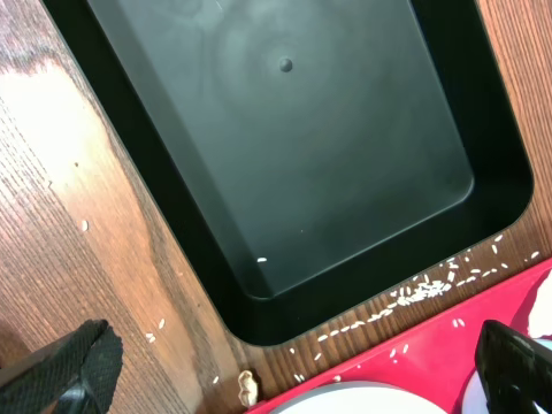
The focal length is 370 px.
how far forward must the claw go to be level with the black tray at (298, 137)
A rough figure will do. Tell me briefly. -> About 148 mm.
